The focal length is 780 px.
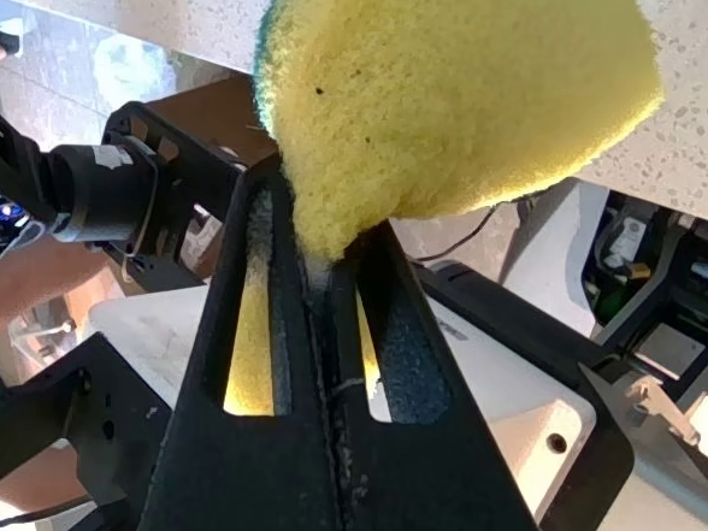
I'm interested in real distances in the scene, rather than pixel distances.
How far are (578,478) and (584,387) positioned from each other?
0.055 metres

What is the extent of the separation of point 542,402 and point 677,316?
65.5 cm

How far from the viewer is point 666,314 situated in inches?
41.61

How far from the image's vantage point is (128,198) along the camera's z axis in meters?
0.660

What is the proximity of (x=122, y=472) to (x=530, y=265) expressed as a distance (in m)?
1.023

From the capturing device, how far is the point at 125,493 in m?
0.314

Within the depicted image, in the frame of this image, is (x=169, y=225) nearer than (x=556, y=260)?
Yes

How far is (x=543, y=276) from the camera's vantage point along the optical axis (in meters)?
1.255

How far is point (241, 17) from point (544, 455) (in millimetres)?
341

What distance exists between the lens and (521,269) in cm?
128.2

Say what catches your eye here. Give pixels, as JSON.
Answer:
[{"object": "sponge", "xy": [455, 10]}]

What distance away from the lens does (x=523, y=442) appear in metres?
0.464

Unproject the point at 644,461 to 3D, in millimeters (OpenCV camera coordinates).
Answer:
(151, 103, 445)

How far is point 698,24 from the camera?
1.060 ft

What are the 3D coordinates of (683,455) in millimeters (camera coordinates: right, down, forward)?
(177, 103, 462)

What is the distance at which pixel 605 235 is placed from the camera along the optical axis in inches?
45.90
